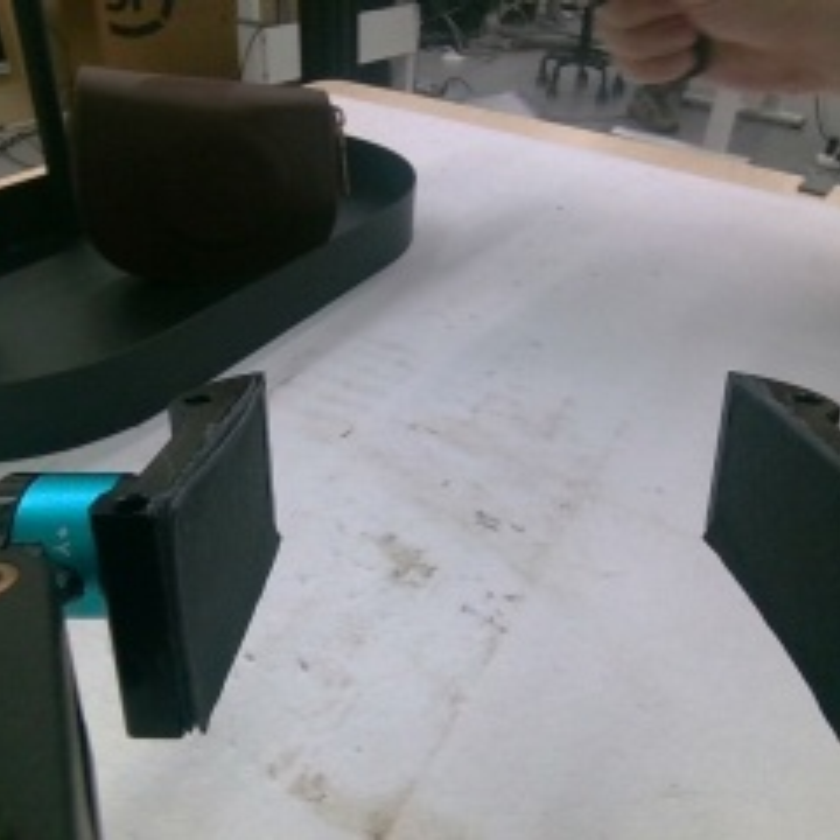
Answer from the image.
Comparing how far the black oval tray and the brown zip pouch are from the camera, the nearer is the black oval tray.
Edge to edge, the brown zip pouch spans 11 cm.
